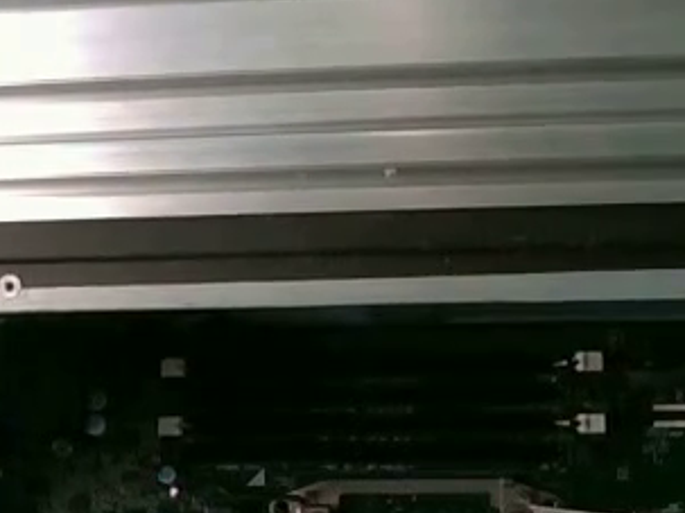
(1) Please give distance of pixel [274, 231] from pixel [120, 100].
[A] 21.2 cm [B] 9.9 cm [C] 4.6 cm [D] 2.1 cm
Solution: [A] 21.2 cm
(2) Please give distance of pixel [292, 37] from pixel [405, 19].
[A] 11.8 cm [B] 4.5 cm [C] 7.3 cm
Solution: [B] 4.5 cm
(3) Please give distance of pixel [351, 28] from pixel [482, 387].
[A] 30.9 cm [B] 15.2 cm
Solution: [B] 15.2 cm
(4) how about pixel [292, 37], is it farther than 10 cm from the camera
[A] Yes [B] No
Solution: [A] Yes
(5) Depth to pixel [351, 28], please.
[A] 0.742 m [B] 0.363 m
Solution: [B] 0.363 m
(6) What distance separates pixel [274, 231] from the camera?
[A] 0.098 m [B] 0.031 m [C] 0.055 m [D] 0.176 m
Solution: [D] 0.176 m
